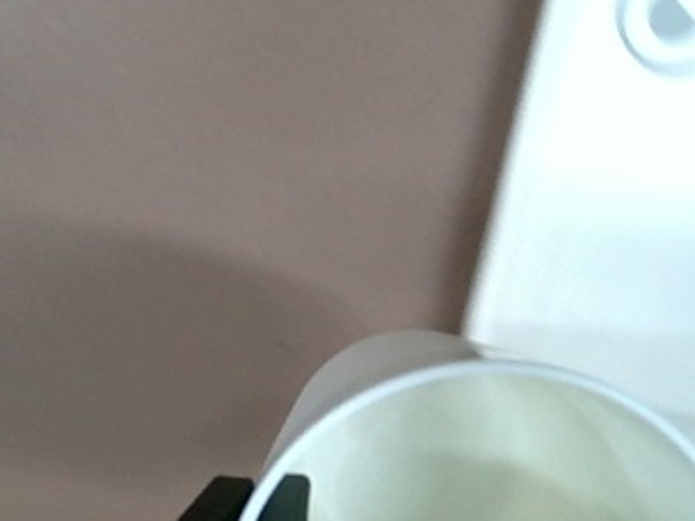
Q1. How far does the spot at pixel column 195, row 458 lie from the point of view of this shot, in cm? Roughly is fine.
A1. 26 cm

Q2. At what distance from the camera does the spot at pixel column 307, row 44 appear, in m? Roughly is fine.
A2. 0.24 m

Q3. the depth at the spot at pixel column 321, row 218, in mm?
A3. 254 mm

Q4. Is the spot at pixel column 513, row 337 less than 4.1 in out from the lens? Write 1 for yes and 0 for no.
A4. 0

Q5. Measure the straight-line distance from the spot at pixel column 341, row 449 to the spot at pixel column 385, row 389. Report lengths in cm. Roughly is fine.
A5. 7 cm

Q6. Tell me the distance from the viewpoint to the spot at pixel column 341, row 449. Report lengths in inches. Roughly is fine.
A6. 8 in

